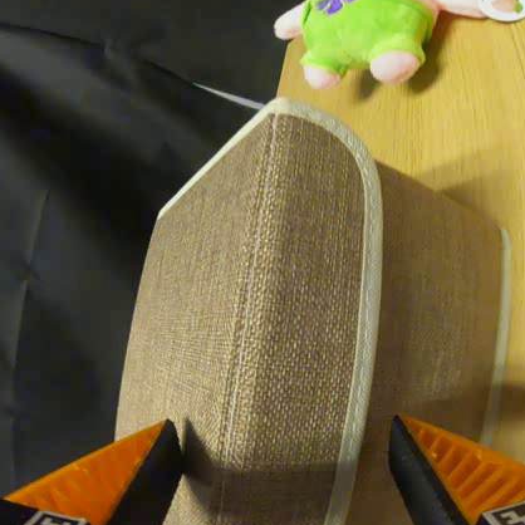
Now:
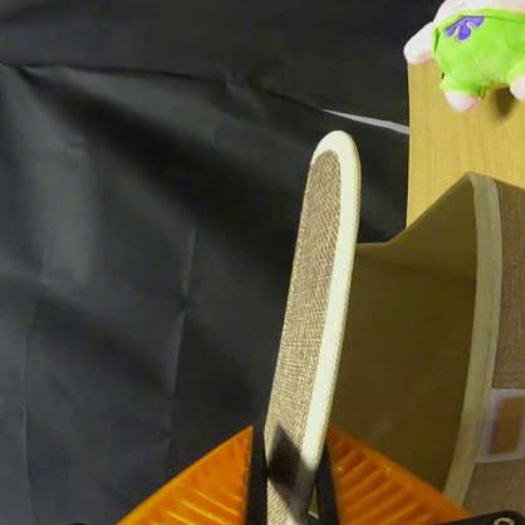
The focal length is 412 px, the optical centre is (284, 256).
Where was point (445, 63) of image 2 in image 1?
[310, 37]
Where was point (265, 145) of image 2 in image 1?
[131, 113]
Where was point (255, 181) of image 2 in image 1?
[113, 148]
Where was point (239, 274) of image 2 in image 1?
[81, 244]
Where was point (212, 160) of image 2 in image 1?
[72, 124]
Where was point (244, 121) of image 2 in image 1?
[112, 87]
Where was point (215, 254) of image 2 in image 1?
[59, 221]
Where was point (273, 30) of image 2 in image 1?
out of view
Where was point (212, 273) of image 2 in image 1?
[55, 241]
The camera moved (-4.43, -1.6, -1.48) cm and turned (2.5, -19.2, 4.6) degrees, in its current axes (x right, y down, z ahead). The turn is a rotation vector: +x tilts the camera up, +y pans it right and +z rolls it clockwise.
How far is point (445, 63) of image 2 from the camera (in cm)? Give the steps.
In image 1: (310, 37)
Lens distortion: too large to triangulate
Depth ≈ 38.9 cm
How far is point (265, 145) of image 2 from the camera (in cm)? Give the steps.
In image 1: (131, 113)
Lens distortion: too large to triangulate
Depth ≈ 106.6 cm
